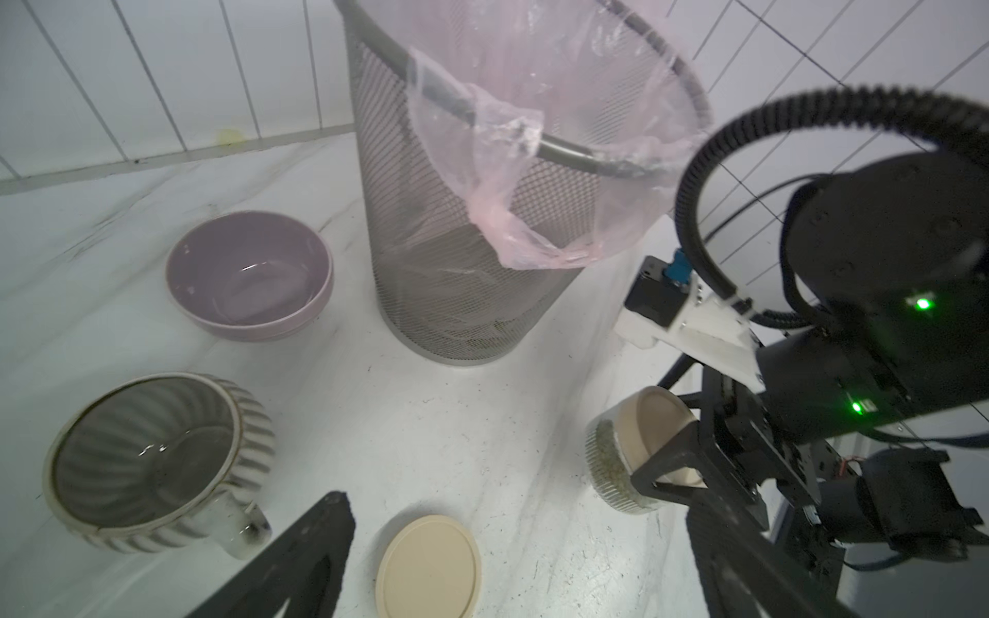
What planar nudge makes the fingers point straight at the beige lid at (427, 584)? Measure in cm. 6.3cm to the left, then 20.0cm down.
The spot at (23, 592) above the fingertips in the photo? No.
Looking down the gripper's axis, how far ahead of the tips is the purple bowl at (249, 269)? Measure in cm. 24.6cm.
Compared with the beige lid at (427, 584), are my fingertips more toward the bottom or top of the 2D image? Top.
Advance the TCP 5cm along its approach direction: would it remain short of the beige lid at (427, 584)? Yes.
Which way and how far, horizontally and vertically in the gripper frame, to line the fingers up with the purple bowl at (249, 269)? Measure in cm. 24.7cm to the left, then 2.7cm down.
